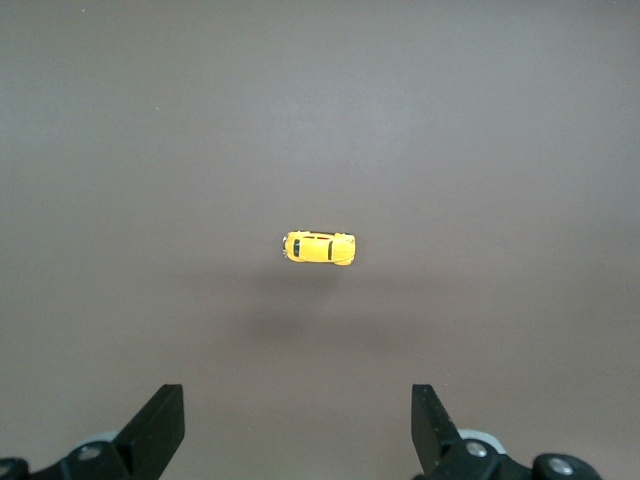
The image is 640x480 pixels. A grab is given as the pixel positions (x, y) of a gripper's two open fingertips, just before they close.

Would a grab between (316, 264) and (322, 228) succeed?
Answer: Yes

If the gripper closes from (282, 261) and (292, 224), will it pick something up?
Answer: No

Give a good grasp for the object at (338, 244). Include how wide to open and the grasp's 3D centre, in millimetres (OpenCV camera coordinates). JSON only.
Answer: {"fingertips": [[318, 266], [321, 226]], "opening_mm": 62, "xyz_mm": [-5, 4, 593]}

